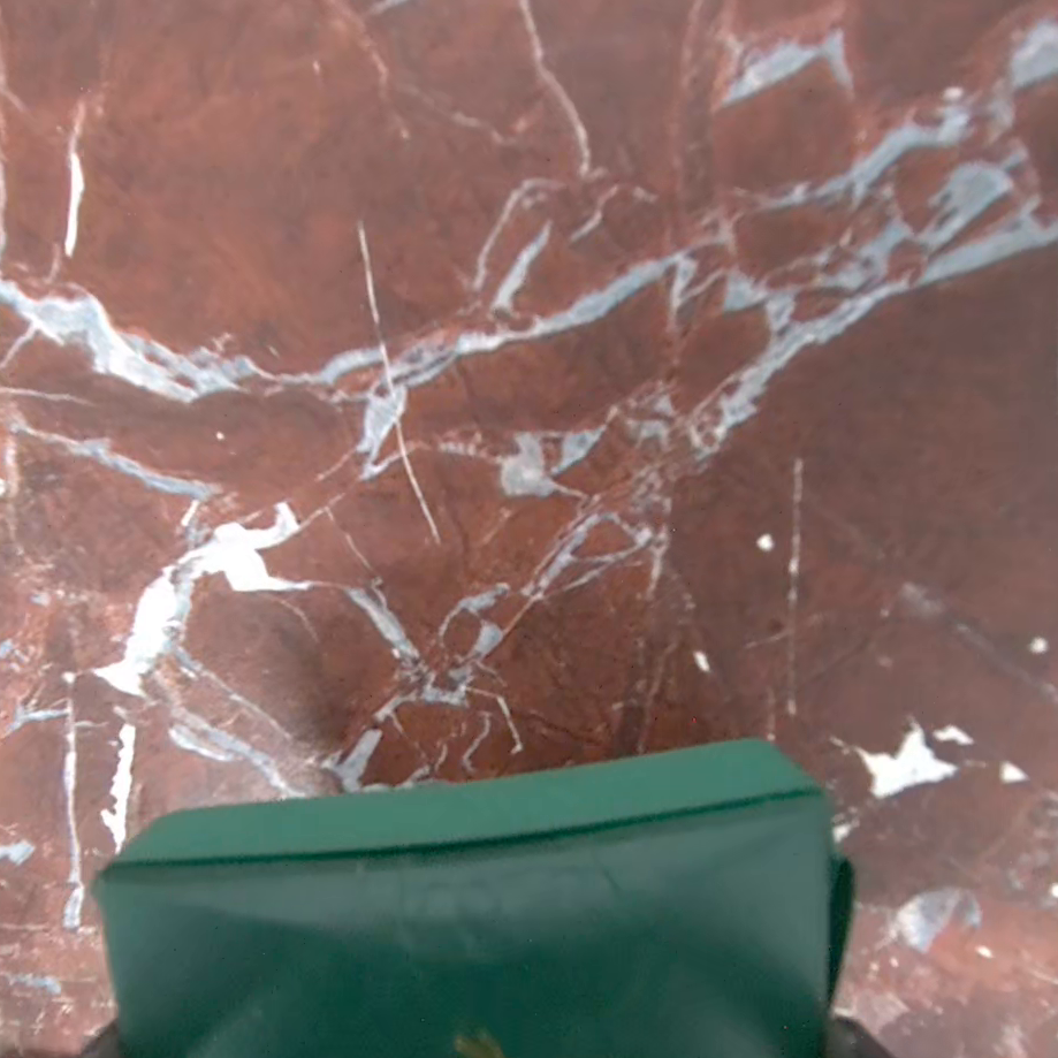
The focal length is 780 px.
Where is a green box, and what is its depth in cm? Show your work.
Position in the image: (476, 1003)
Endpoints: (119, 1018), (823, 1018)
Span in pixels = 823 - 119 = 704 px
Actual span ≈ 7.7 cm
Depth = focal length · actual span / span in pixels = 780 · 7.7 / 704 = 8.5 cm
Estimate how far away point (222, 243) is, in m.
0.12
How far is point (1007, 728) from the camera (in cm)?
11.4
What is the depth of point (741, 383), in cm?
11.1
